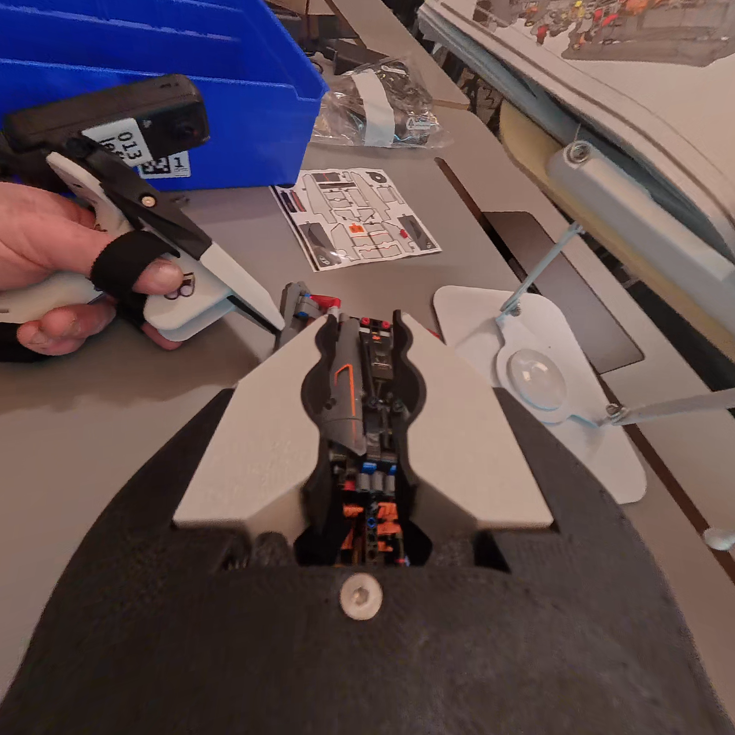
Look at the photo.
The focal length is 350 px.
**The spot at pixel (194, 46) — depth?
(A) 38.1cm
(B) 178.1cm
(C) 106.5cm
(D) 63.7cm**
(A) 38.1cm

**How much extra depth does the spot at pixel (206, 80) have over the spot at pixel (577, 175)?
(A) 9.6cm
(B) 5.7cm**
(B) 5.7cm

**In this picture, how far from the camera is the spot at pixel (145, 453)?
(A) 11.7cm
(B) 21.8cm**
(B) 21.8cm

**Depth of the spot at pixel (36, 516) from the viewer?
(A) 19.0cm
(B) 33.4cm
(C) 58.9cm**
(A) 19.0cm

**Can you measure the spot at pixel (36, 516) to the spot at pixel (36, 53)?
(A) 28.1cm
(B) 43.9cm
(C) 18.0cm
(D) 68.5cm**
(B) 43.9cm

